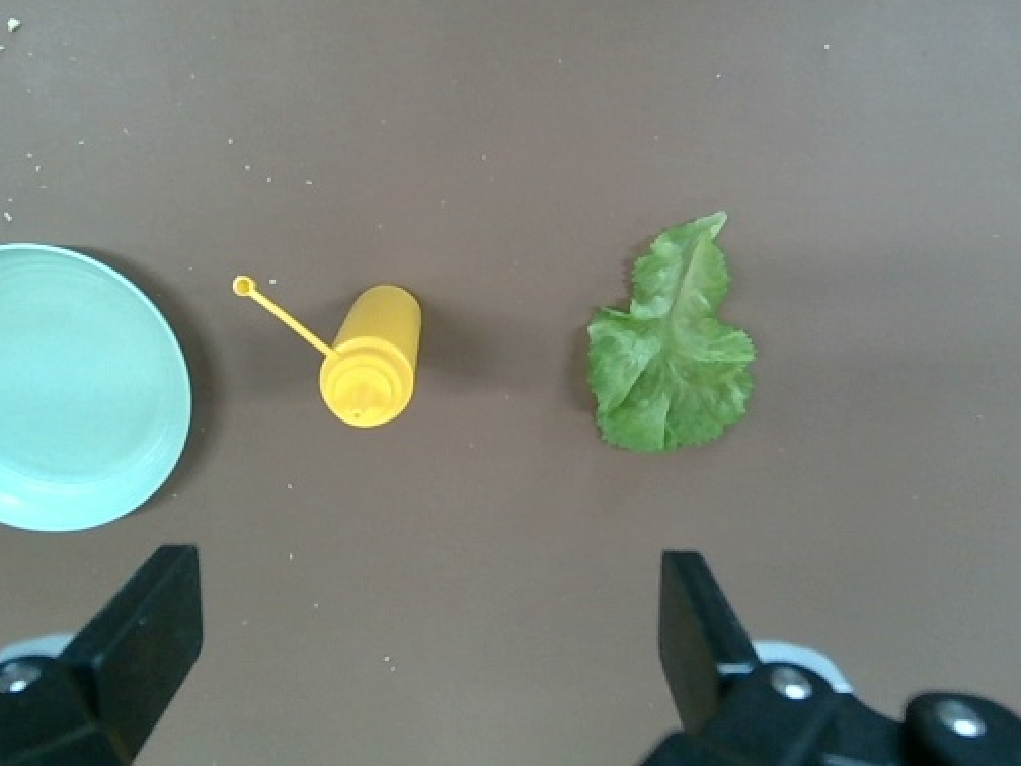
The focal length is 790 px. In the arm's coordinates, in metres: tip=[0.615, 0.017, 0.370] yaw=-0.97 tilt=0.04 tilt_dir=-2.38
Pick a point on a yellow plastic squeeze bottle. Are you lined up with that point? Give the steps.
Yellow plastic squeeze bottle: pixel (369, 369)
Where the gripper would land: (464, 287)
Error right in the image ≈ -0.044 m
Error up in the image ≈ -0.016 m
Image right, in the arm's axes = (cos(yaw), sin(yaw)) = (cos(-0.97), sin(-0.97)) = (0.565, -0.825)
Image up, in the arm's axes = (-sin(yaw), cos(yaw)) = (0.825, 0.565)
Move = error right × image right + error up × image up = -0.044 × (0.565, -0.825) + (-0.016) × (0.825, 0.565) = (-0.038, 0.027) m
Goal = tip + move = (0.615, 0.017) + (-0.038, 0.027) = (0.577, 0.044) m
Length of the move = √((-0.038)² + 0.027²) = 0.047 m
Lined up (within 0.02 m)? 0.047 ≥ 0.02, so no
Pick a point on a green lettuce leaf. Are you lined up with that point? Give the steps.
Green lettuce leaf: pixel (671, 381)
Where the gripper would land: (464, 287)
Error right in the image ≈ 0.140 m
Error up in the image ≈ -0.066 m
Image right, in the arm's axes = (cos(yaw), sin(yaw)) = (cos(-0.97), sin(-0.97)) = (0.565, -0.825)
Image up, in the arm's axes = (-sin(yaw), cos(yaw)) = (0.825, 0.565)
Move = error right × image right + error up × image up = 0.140 × (0.565, -0.825) + (-0.066) × (0.825, 0.565) = (0.025, -0.153) m
Goal = tip + move = (0.615, 0.017) + (0.025, -0.153) = (0.640, -0.136) m
Length of the move = √(0.025² + (-0.153)²) = 0.155 m
Lined up (within 0.02 m)? 0.155 ≥ 0.02, so no
